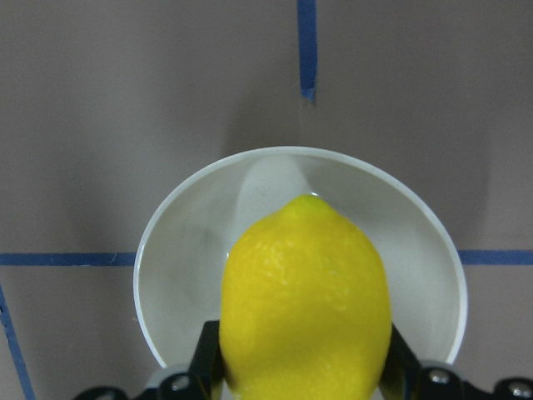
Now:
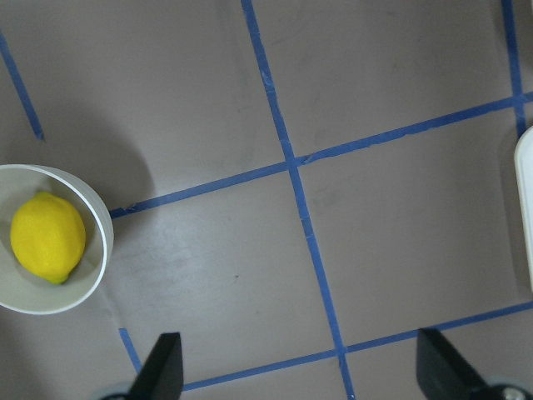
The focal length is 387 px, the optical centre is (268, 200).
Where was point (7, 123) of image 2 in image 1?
[257, 56]
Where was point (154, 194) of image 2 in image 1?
[475, 245]
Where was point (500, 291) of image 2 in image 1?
out of view
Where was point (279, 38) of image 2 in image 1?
out of view
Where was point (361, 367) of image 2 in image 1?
out of view
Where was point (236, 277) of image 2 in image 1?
out of view
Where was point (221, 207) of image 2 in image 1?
out of view
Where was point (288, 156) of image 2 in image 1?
out of view
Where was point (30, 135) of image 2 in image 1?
[292, 87]
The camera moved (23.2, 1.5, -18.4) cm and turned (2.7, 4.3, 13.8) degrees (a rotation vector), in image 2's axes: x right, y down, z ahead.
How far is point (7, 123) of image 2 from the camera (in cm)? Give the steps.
Same point in image 1: (257, 56)
Lens distortion: small
With the camera's turn undone = (257, 56) rotated by (-2.7, -4.3, -13.8) degrees = (197, 85)
Parallax in x = 197 - 7 = 190 px
Pixels from centre = 197 - 268 = -71 px
Depth = (focal length * move right - pixels from centre * move ahead) / parallax = (387 * 23.2 - (-71) * (-18.4)) / 190 = (8978.4 - 1306.4) / 190 = 7672 / 190 = 40.4 cm
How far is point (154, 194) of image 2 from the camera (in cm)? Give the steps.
Same point in image 1: (475, 245)
Lens distortion: small
With the camera's turn undone = (475, 245) rotated by (-2.7, -4.3, -13.8) degrees = (447, 216)
Parallax in x = 447 - 154 = 293 px
Pixels from centre = 447 - 268 = 179 px
Depth = (focal length * move right - pixels from centre * move ahead) / parallax = (387 * 23.2 - 179 * (-18.4)) / 293 = (8978.4 - (-3293.6)) / 293 = 12272 / 293 = 41.9 cm
